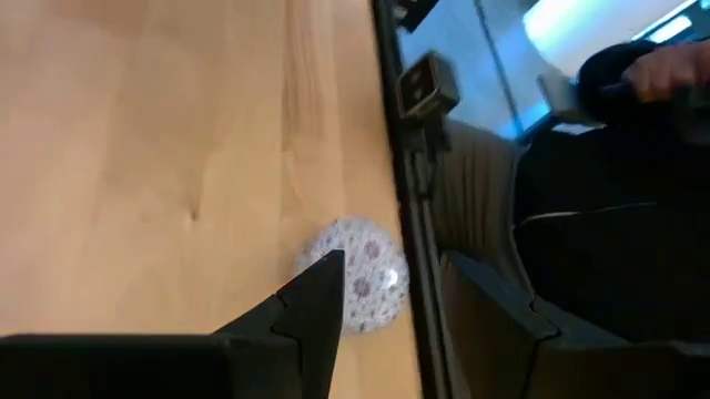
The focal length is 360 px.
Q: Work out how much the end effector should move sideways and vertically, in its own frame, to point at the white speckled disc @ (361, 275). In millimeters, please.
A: Shift 9 mm to the left and 46 mm down.
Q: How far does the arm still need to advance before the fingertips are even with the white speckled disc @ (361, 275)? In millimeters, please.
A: About 71 mm along the axis.
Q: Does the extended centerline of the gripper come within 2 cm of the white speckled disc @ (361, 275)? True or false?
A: False.
